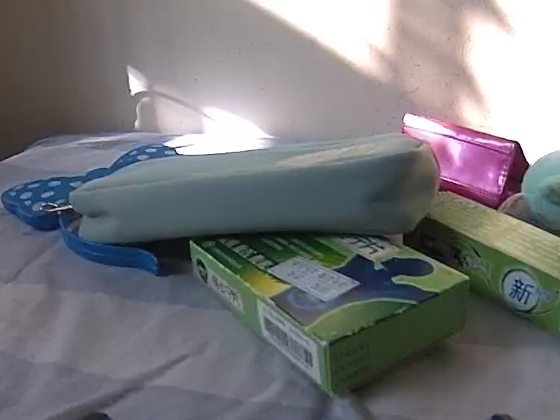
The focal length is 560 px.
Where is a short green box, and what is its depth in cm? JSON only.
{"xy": [334, 317], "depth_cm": 21.5}
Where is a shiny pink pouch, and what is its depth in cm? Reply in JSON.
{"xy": [461, 156], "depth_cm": 38.8}
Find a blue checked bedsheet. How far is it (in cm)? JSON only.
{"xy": [13, 332], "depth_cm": 26.4}
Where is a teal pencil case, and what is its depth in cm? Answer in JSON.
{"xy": [252, 193], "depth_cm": 27.6}
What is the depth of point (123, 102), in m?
0.56
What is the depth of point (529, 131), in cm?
47.5
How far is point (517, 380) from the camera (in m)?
0.23
